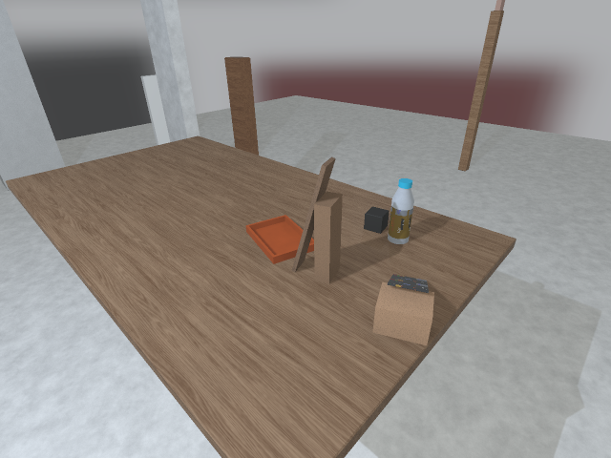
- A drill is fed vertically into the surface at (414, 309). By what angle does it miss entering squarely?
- approx. 0 deg
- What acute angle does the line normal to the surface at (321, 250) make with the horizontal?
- approx. 0 deg
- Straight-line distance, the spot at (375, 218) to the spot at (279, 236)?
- approx. 244 mm
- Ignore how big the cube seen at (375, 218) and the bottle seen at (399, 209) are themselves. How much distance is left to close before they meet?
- approx. 20 mm
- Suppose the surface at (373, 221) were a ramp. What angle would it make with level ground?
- approx. 89 deg
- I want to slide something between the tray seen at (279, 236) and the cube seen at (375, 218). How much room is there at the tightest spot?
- approx. 151 mm
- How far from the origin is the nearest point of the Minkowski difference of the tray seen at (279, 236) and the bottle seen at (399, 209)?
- approx. 178 mm
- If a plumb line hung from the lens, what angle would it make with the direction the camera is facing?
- approx. 60 deg
